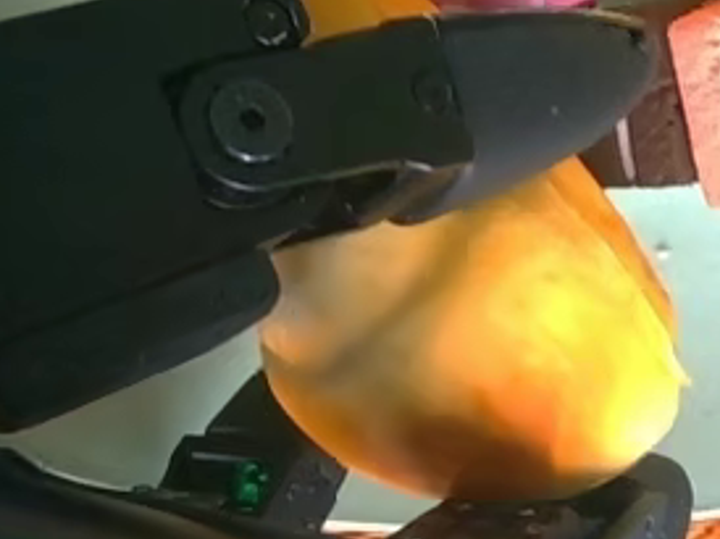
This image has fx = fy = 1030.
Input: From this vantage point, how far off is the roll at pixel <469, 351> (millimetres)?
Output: Roughly 111 millimetres.
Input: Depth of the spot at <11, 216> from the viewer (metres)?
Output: Roughly 0.074 metres.
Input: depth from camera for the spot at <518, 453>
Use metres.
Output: Roughly 0.116 metres.
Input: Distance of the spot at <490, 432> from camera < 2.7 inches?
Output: No.
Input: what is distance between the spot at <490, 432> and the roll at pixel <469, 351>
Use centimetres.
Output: Roughly 1.1 centimetres.
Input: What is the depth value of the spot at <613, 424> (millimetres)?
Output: Roughly 118 millimetres.
